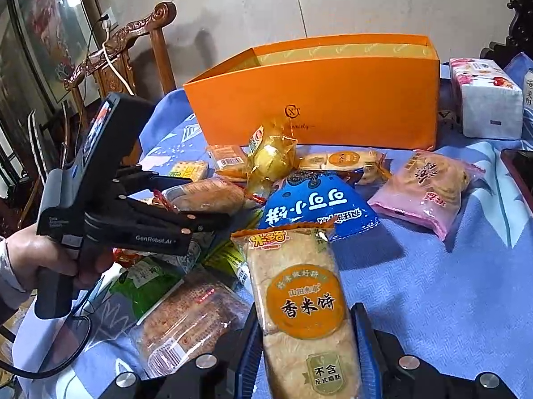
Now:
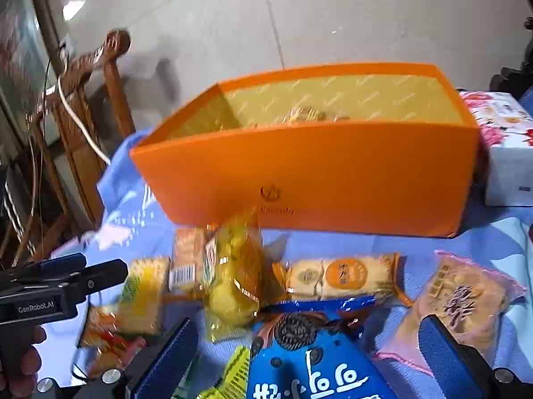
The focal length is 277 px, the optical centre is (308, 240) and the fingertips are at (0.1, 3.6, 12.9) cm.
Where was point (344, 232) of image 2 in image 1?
[348, 145]
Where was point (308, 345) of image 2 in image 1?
[310, 179]
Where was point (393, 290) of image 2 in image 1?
[377, 167]
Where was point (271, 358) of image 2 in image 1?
[283, 193]
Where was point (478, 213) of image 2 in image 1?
[455, 139]
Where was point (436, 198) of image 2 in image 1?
[413, 113]
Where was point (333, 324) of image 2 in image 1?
[329, 171]
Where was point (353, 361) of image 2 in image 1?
[342, 188]
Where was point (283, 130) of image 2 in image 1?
[303, 62]
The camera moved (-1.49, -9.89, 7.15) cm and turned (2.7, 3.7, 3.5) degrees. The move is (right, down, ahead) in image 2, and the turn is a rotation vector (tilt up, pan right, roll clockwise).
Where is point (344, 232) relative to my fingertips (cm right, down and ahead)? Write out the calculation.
Match in image 1: (348, 145)
Lens distortion: too large to triangulate
Estimated depth ≈ 26.9 cm
Right of the camera = (x - centre x) * depth / focal length = (344 - 308) * 26.9 / 277 = 3.5 cm
Down from the camera = (y - centre y) * depth / focal length = (232 - 240) * 26.9 / 277 = -0.8 cm
From the fingertips = (right, down, depth) - fingertips = (3.5, -0.8, 26.9) - (0.1, 3.6, 12.9) = (3.4, -4.4, 14.0) cm
Between the fingers? no
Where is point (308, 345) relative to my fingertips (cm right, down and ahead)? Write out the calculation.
Match in image 1: (310, 179)
Lens distortion: small
Without the rotation = (310, 179) rotated by (-2.7, -3.7, -3.5) degrees = (289, 193)
Shift in y = 193 - 345 = -152 px
Pixels from centre = 193 - 240 = -47 px
Depth = (focal length * move down - pixels from centre * move ahead) / shift = (277 * (-9.89) - (-47) * 7.15) / (-152) = (-2739.53 - (-336.05)) / (-152) = -2403.48 / (-152) = 15.8 cm
Right of the camera ≈ 0.0 cm
Down from the camera ≈ 6.3 cm
From the fingertips = (right, down, depth) - fingertips = (0.0, 6.3, 15.8) - (0.1, 3.6, 12.9) = (-0.1, 2.7, 2.9) cm
Between the fingers? no
